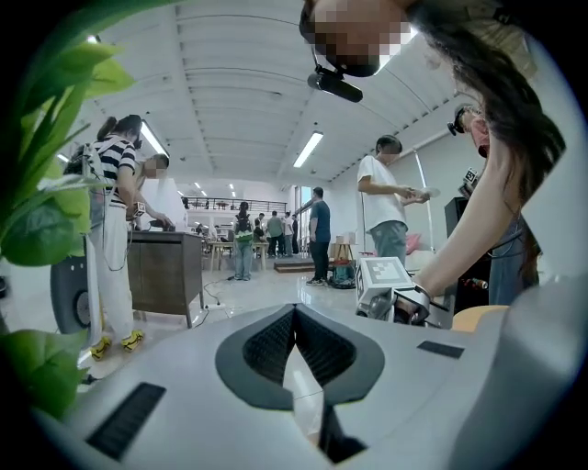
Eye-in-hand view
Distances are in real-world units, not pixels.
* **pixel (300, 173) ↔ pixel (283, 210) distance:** 1.532 metres
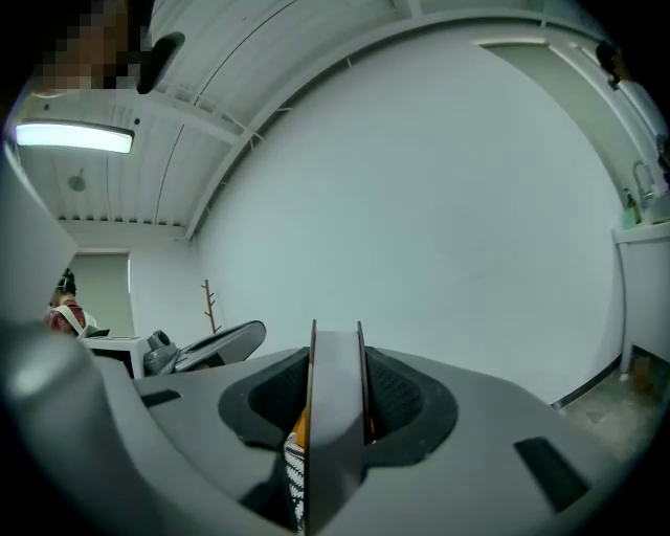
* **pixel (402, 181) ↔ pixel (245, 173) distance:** 1.484 metres
